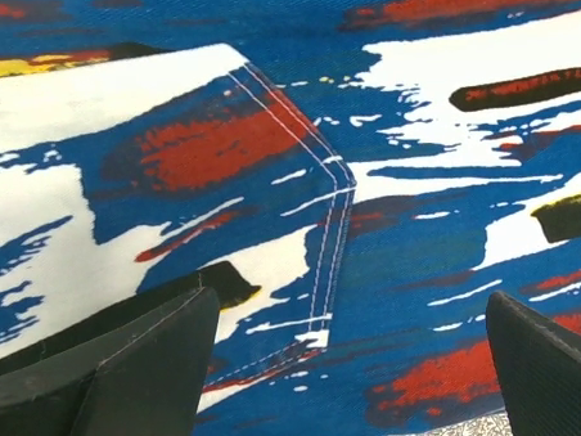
To push the stitched pocket at x=210, y=158 toward the gripper, which side of it should your hand go on, left or right, as seen from the camera?

left

For the part of the cloth at x=465, y=158 to be deleted by the crop, which half of the frame should be trimmed off, left or right?

right

Compared with the spot now at the image centre, does the cloth at x=465, y=158 slip out of the picture later or earlier when the camera turns left?

earlier

